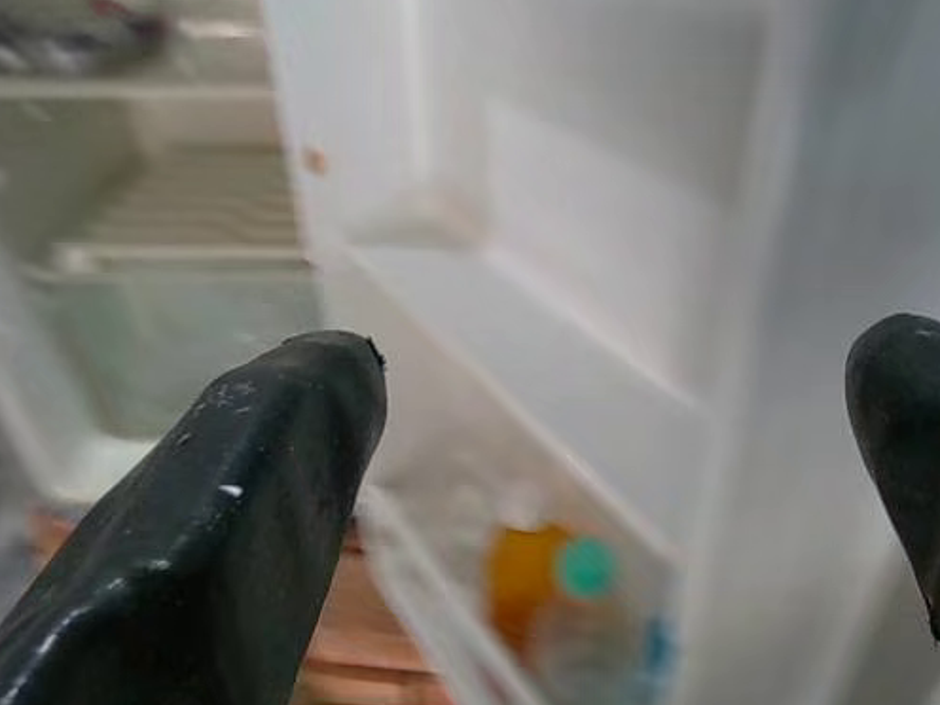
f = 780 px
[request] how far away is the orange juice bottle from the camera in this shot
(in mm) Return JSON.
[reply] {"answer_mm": 505}
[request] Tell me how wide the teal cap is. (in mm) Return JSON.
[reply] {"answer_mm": 35}
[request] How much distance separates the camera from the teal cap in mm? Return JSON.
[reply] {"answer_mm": 440}
